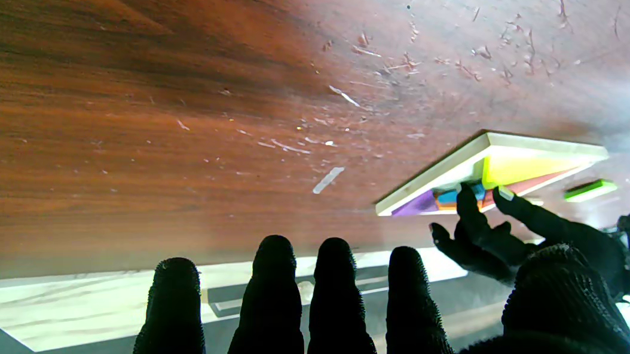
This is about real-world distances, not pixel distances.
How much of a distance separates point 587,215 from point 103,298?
2.828 feet

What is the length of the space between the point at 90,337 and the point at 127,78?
0.487 metres

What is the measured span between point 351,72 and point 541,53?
9.7 centimetres

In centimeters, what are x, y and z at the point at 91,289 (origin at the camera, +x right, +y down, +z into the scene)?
(-32.6, 16.5, 49.5)

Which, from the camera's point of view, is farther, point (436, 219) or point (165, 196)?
point (436, 219)

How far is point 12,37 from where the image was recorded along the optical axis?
119 millimetres

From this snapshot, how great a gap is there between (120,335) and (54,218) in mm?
295

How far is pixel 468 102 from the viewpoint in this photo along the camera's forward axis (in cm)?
19.2

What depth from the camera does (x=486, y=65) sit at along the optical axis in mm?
162

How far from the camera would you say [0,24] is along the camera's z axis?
0.373 ft

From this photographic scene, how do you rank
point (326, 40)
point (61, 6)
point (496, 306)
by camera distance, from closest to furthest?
point (61, 6) → point (326, 40) → point (496, 306)

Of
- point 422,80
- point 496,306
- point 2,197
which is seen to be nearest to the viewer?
point 422,80

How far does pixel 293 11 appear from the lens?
0.399ft

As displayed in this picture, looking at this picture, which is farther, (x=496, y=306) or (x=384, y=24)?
(x=496, y=306)

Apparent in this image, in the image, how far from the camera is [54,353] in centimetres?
45.2

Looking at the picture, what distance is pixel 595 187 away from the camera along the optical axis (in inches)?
16.09

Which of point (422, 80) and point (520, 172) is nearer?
point (422, 80)

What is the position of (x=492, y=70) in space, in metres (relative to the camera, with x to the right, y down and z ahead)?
(0.093, -0.056, 0.167)

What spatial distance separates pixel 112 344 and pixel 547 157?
59.2 cm

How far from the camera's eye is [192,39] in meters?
0.128

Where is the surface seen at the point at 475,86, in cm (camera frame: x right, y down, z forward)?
(9.0, -5.0, 17.8)

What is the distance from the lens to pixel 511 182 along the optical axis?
0.326 m

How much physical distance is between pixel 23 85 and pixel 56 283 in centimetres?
46.3
